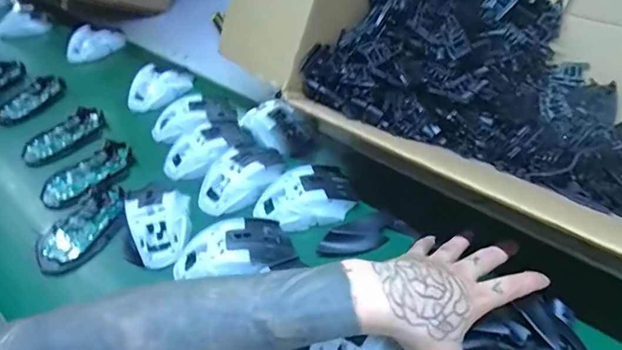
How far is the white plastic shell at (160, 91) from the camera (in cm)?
68.9
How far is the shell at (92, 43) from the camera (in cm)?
82.0
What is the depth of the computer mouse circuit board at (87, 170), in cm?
55.4
